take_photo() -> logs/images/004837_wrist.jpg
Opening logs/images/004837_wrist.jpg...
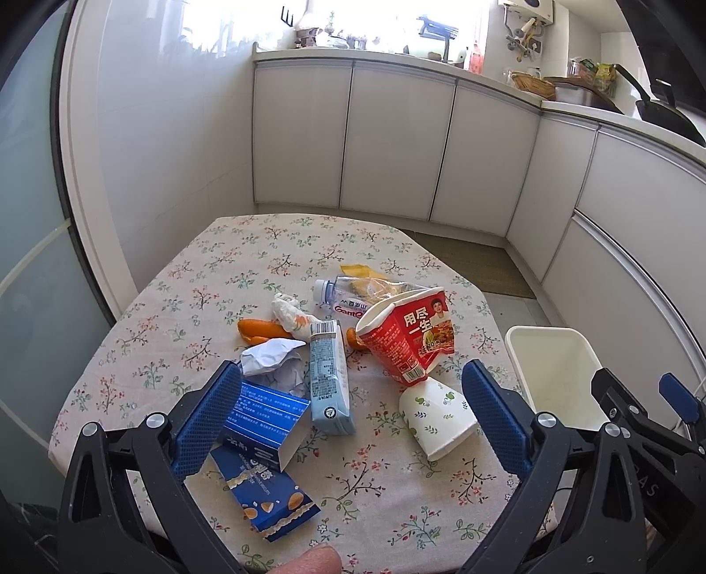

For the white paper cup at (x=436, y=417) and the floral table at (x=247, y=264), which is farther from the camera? The floral table, I'd say.
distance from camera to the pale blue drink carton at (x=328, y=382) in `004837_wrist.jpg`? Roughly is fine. Its depth is about 0.25 meters.
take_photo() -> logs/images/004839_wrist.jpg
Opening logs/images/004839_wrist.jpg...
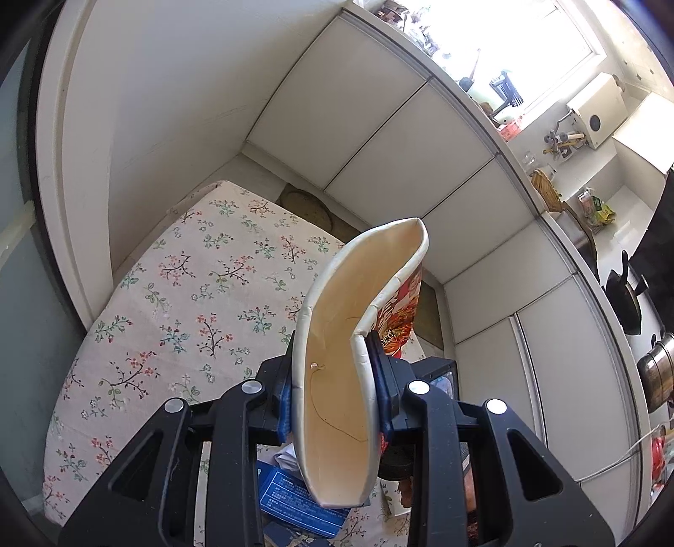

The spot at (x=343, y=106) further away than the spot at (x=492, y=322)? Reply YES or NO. NO
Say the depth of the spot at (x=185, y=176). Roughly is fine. 0.59 meters or so.
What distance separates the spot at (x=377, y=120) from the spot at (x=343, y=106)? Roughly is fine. That's roughly 0.13 meters.
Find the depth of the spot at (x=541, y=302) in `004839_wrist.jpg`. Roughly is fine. The camera is 0.78 meters from the spot at (x=541, y=302) in `004839_wrist.jpg`.
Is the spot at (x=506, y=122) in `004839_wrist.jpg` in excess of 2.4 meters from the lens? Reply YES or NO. NO
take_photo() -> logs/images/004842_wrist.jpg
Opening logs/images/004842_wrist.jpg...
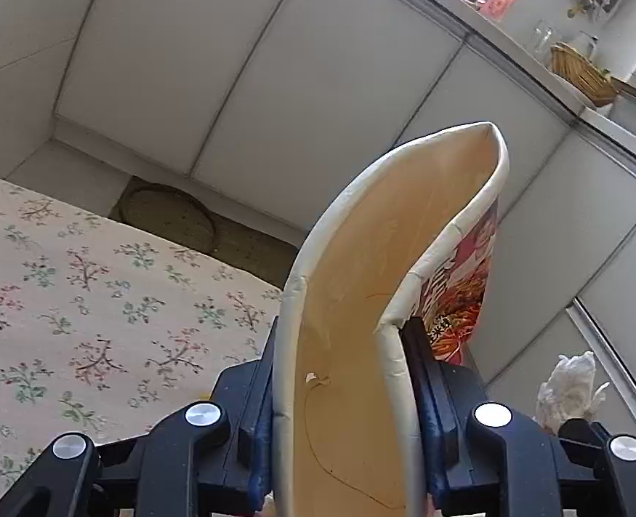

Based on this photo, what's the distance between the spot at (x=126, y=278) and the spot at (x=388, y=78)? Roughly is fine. About 0.75 meters, straight-line.
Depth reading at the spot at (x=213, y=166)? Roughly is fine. Depth: 1.07 meters.
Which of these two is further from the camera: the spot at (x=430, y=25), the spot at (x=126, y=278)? I'd go with the spot at (x=430, y=25).
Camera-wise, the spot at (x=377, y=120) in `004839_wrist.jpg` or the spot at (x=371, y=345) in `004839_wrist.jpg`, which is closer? I'd say the spot at (x=371, y=345) in `004839_wrist.jpg`.
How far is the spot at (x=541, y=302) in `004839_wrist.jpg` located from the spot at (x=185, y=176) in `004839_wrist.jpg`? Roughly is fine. Best guess: 1.29 meters.
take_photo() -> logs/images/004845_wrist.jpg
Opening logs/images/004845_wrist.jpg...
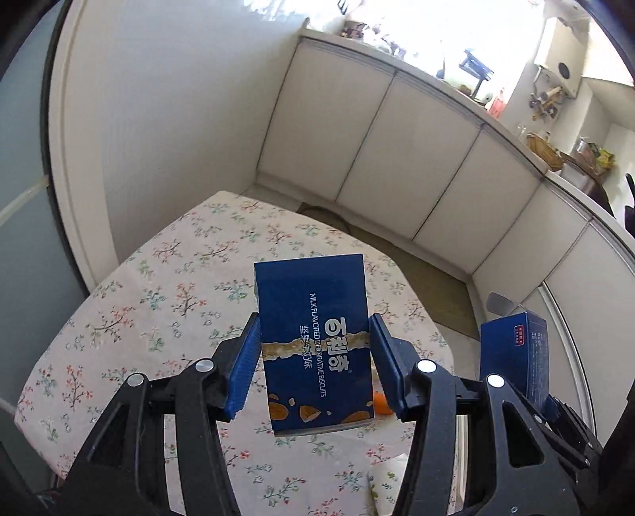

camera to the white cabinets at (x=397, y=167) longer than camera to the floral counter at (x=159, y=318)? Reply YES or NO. YES
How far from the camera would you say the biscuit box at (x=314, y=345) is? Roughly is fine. The camera is 0.11 meters from the biscuit box at (x=314, y=345).
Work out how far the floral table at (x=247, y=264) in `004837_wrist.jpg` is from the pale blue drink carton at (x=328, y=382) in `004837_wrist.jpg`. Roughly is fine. It comes to 0.30 meters.
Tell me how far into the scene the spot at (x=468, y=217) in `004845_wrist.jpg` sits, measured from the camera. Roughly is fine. I'd say 0.95 meters.
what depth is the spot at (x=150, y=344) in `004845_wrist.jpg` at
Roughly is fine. Somewhere near 0.25 meters.
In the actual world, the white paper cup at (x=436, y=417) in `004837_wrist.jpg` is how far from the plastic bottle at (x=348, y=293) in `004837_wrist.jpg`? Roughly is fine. Close to 0.21 meters.
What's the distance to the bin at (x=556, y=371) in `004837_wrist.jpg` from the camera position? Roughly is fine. I'd say 0.44 meters.
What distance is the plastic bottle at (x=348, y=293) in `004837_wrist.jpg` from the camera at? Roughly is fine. Depth: 0.38 meters.
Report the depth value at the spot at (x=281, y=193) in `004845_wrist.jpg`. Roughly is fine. Depth: 1.16 meters.
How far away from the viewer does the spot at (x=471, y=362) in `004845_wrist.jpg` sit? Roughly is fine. Around 0.78 meters.
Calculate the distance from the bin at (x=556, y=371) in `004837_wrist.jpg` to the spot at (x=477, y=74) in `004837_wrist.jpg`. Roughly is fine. They're about 1.05 meters apart.
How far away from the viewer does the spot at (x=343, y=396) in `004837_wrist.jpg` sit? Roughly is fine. I'd say 0.24 meters.
